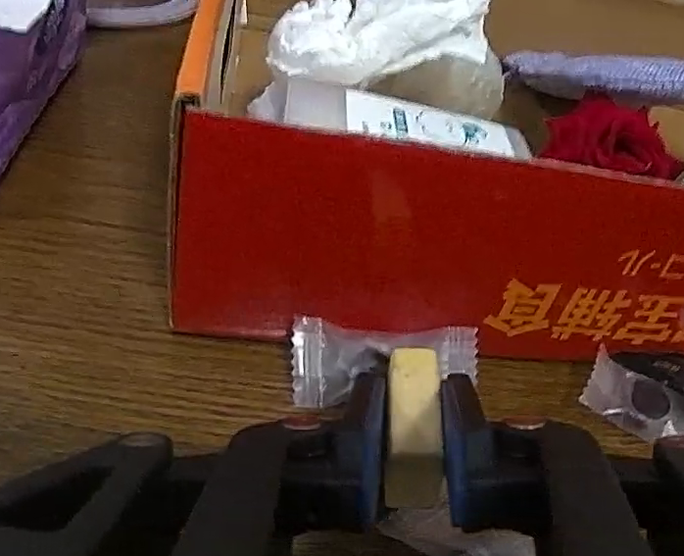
Prompt: How far off is pixel <491, 487> from whoever took this picture? Give it in meters. A rough figure will do. Digits only.
Response: 0.09

Prompt: between pixel <517, 97> and pixel <176, 180> which is further from camera
Response: pixel <517, 97>

Prompt: Tell me how far into the scene pixel <148, 529> sits, measured from the camera. Give it in meters. A rough figure will do. Digits only.
Response: 0.08

